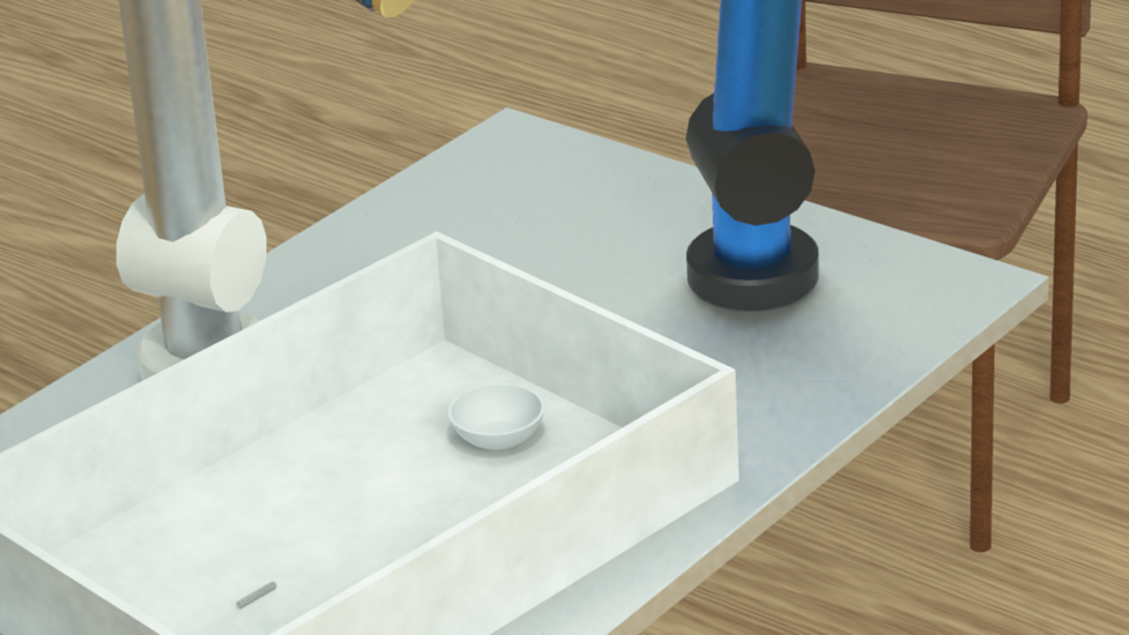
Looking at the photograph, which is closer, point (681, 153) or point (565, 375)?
point (565, 375)

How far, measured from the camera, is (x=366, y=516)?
2879 mm

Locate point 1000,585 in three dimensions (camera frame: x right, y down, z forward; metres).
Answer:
(0.555, 0.341, 4.004)

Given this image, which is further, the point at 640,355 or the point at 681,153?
the point at 681,153

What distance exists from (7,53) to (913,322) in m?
2.786

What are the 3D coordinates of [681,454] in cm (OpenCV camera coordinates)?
(10.5, 12.3, 282.7)

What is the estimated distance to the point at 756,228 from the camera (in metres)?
3.146

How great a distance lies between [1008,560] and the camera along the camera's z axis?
13.286 feet

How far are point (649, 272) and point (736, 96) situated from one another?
0.249 metres

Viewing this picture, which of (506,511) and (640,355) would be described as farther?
(640,355)

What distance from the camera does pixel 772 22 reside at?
303.6cm

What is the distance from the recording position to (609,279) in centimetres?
323.6

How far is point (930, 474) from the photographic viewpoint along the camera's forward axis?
4230mm

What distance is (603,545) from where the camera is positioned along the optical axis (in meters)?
2.790

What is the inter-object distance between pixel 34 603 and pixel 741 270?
845 mm

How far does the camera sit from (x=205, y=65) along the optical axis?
2942mm

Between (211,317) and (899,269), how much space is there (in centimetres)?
70.8

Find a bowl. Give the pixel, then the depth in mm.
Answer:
(497, 414), 3003 mm
